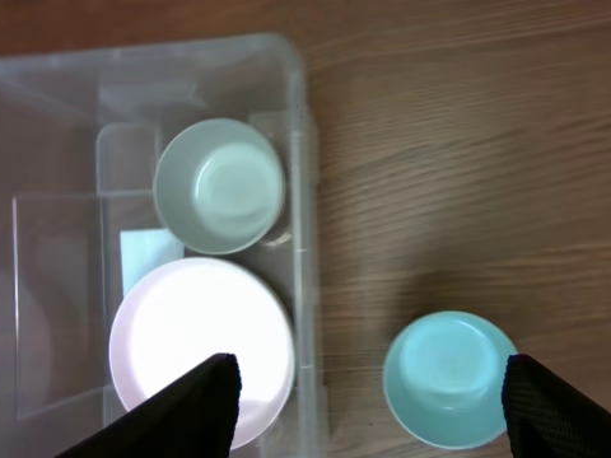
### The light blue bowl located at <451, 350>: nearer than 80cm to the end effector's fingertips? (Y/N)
Y.

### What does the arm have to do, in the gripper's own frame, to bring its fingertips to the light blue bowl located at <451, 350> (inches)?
The hand-frame displacement from the fingertips to the light blue bowl located at <451, 350> is 3.2in to the right, 7.9in down and 9.5in forward.

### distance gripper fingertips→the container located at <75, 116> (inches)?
The fingertips are 17.7in from the container located at <75, 116>.

